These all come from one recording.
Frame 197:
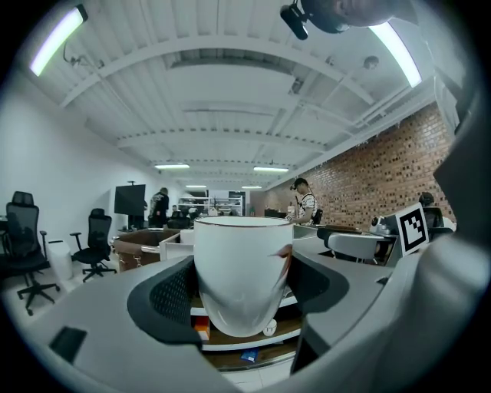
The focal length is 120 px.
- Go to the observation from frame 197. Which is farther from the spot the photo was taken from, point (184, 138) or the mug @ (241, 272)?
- Point (184, 138)
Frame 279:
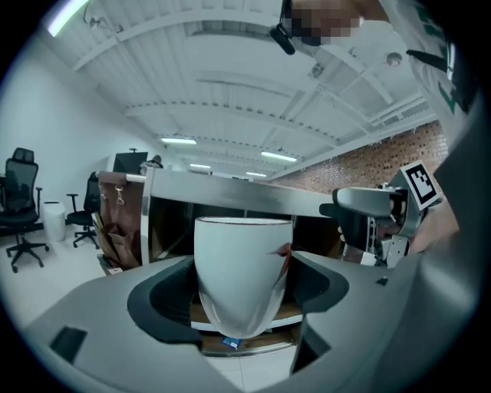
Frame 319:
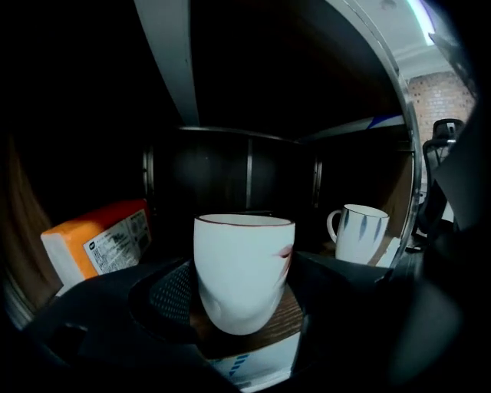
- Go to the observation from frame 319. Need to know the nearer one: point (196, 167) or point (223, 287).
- Point (223, 287)
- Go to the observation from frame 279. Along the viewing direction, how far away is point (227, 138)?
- 12.3 feet
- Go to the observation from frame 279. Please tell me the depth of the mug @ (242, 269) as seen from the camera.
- 0.2 feet
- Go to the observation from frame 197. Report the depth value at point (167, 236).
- 2.2 feet
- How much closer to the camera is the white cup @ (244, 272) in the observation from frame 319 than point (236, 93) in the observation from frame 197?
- 3.7 feet
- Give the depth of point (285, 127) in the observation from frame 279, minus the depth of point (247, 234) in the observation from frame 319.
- 7.8 feet
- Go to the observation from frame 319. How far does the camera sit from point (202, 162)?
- 1.7 feet
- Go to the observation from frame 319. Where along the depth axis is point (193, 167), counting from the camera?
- 1.7 feet
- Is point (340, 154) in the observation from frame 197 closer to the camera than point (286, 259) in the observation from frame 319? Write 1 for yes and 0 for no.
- 0
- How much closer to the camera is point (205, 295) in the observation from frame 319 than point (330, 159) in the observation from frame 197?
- 8.9 feet
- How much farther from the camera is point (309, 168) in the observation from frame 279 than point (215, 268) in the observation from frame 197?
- 12.7 feet
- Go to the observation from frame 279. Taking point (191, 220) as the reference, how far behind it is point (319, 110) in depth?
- 3.5 feet
